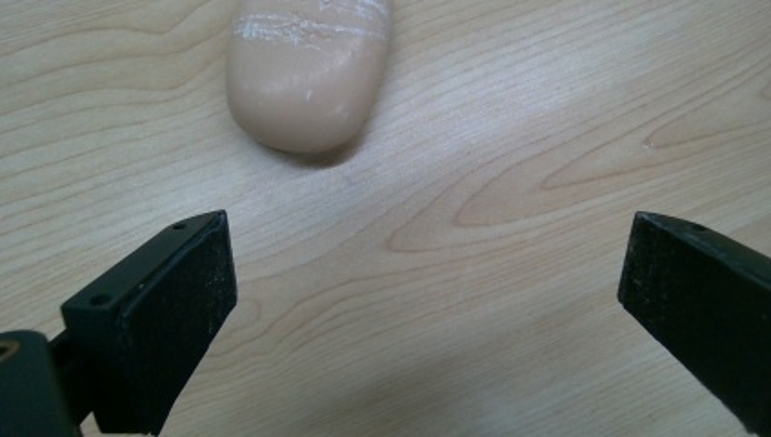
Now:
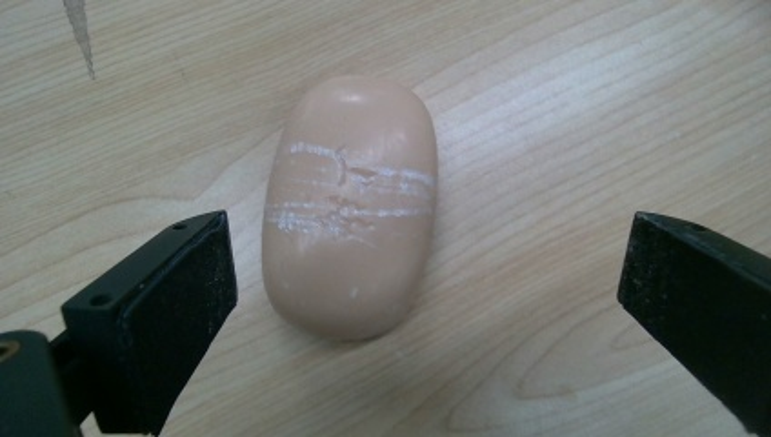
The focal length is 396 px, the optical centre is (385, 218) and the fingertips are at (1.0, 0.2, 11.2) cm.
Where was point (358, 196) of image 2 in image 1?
[318, 11]
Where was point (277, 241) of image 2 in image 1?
[240, 48]
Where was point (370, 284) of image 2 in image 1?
[323, 88]
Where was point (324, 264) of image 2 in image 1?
[283, 68]
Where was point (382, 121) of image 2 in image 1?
out of view
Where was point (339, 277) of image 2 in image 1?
[295, 80]
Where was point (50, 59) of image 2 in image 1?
out of view
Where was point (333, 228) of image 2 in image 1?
[293, 37]
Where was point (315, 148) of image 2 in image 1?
out of view
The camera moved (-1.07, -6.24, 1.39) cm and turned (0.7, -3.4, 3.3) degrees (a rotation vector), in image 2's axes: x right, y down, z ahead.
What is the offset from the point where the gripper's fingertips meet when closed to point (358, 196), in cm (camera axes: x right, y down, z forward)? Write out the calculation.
In image 1: (318, 11)
Lens distortion: small
Corrected for the turn = (318, 11) rotated by (-0.7, 3.4, -3.3) degrees = (331, 22)
Parallax in y = 22 - 196 = -174 px
Pixels from centre = 22 - 218 = -196 px
Depth = (focal length * move down - pixels from centre * move ahead) / parallax = (396 * (-6.24) - (-196) * 1.39) / (-174) = (-2471.04 - (-272.44)) / (-174) = -2198.6 / (-174) = 12.6 cm
Right of the camera = (x - centre x) * depth / focal length = (358 - 385) * 12.6 / 396 = -0.9 cm
Down from the camera = (y - centre y) * depth / focal length = (196 - 218) * 12.6 / 396 = -0.7 cm
Offset = (right, down, depth) - fingertips = (-0.9, -0.7, 12.6) - (1.0, 0.2, 11.2) = (-1.9, -0.9, 1.4) cm
Between the fingers? no
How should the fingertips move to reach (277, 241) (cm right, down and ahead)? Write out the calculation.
In image 1: (240, 48)
Lens distortion: small
Corrected for the turn = (240, 48) rotated by (-0.7, 3.4, -3.3) degrees = (258, 65)
Parallax in y = 65 - 241 = -176 px
Pixels from centre = 65 - 218 = -153 px
Depth = (focal length * move down - pixels from centre * move ahead) / parallax = (396 * (-6.24) - (-153) * 1.39) / (-176) = (-2471.04 - (-212.67)) / (-176) = -2258.37 / (-176) = 12.8 cm
Right of the camera = (x - centre x) * depth / focal length = (277 - 385) * 12.8 / 396 = -3.5 cm
Down from the camera = (y - centre y) * depth / focal length = (241 - 218) * 12.8 / 396 = 0.7 cm
Offset = (right, down, depth) - fingertips = (-3.5, 0.7, 12.8) - (1.0, 0.2, 11.2) = (-4.5, 0.5, 1.6) cm
Between the fingers? maybe
